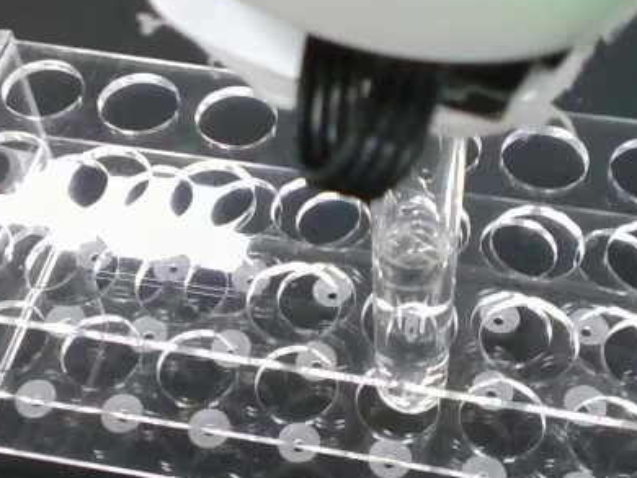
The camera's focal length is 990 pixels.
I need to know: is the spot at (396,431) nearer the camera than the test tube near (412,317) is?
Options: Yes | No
No
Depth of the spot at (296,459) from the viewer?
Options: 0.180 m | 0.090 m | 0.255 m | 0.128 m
0.255 m
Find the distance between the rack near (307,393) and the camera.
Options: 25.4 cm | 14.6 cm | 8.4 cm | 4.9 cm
25.4 cm
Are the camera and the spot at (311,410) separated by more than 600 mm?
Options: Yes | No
No
